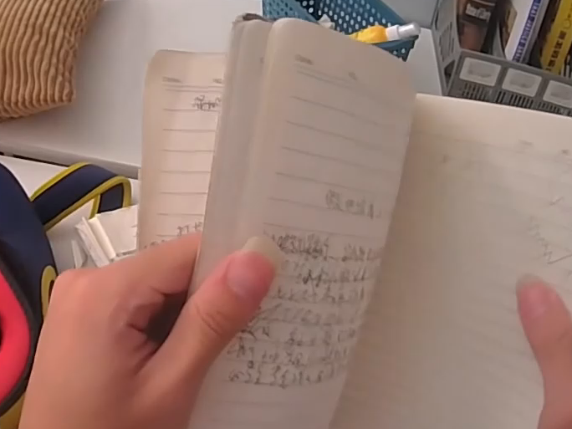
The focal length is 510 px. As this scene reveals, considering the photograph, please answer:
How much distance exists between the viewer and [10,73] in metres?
0.568

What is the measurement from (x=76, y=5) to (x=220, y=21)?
0.344 metres

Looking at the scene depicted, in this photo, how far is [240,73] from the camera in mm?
169

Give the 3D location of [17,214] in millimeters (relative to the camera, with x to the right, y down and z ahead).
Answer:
(-262, 2, 455)

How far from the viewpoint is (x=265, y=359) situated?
19.5 centimetres

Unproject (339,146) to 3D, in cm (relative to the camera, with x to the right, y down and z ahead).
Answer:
(2.0, -2.5, 18.8)

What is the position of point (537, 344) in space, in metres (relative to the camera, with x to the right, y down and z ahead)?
(0.114, 0.057, 0.203)

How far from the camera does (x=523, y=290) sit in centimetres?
21.7

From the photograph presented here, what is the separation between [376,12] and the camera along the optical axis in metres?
0.751

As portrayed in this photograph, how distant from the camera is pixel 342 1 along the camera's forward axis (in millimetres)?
796

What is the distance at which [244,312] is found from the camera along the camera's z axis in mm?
173

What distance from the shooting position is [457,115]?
0.793 feet

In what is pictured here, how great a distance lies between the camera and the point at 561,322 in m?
0.200
